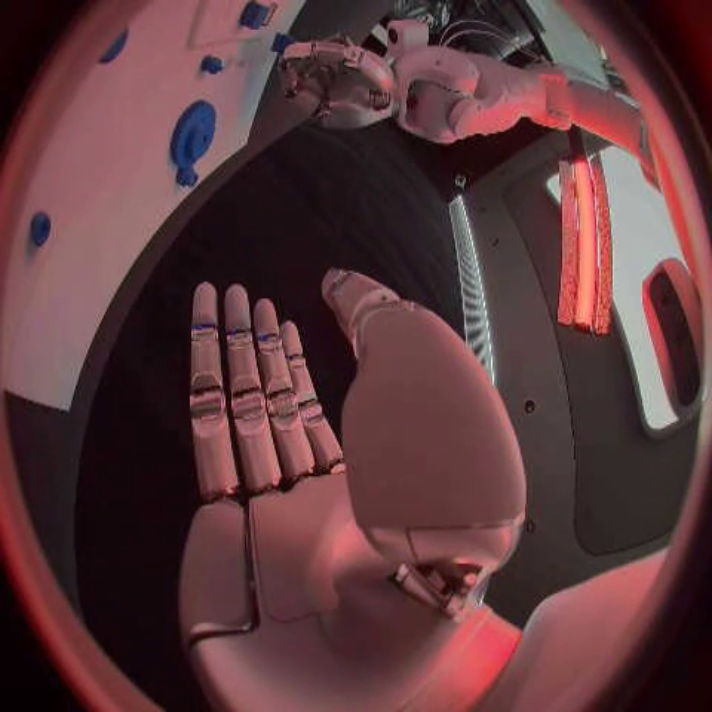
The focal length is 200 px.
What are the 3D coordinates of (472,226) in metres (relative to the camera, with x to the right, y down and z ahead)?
(1.422, -1.206, 1.873)

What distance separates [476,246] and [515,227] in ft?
1.526

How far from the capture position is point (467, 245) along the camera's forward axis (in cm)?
190.5

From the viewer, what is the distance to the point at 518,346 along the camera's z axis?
1252mm

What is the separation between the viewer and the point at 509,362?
129.6cm

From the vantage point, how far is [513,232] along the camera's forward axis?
4.589 ft

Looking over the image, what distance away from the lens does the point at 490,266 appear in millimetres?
1610

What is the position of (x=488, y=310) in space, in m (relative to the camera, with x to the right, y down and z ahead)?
(1.279, -0.331, 1.560)

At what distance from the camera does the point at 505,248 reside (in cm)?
147.7

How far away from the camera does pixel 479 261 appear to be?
68.14 inches

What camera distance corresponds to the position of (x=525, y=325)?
48.14 inches

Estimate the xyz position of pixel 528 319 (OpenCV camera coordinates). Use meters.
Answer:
(1.429, -0.230, 1.203)

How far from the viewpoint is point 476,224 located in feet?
5.961
